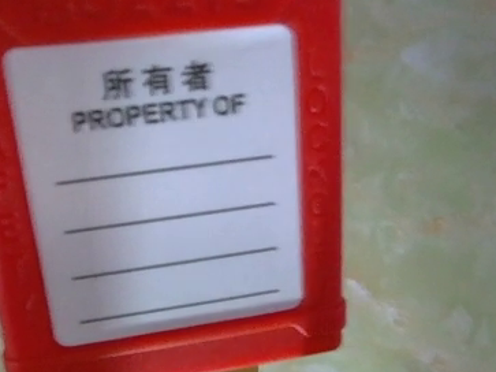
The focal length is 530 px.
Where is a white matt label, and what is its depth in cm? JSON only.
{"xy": [160, 141], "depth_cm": 5.0}
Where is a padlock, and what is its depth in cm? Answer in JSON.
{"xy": [148, 88], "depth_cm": 4.8}
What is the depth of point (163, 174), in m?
0.05
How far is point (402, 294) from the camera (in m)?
0.31
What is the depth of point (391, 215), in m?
0.32
